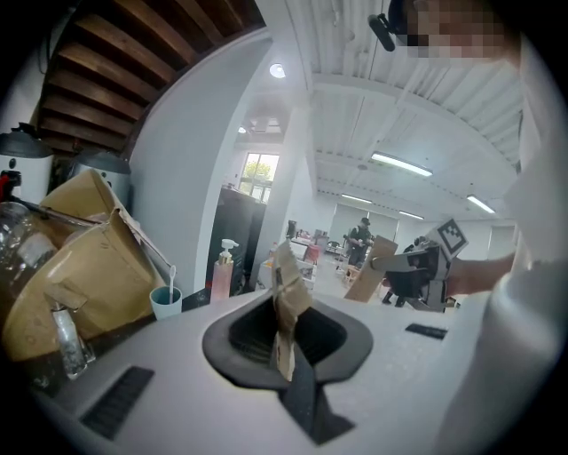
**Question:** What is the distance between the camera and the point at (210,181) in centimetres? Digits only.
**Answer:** 65.0

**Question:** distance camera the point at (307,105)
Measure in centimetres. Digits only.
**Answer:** 134.6

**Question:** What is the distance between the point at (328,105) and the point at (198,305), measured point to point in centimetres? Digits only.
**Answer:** 252.6

